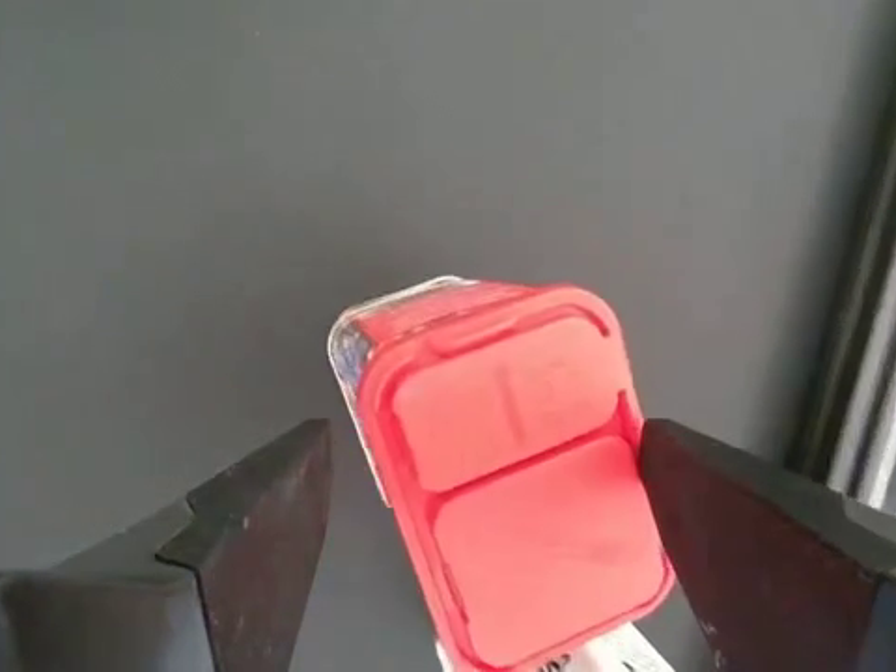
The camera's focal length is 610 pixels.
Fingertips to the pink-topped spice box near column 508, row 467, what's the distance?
Roughly 0.8 centimetres.
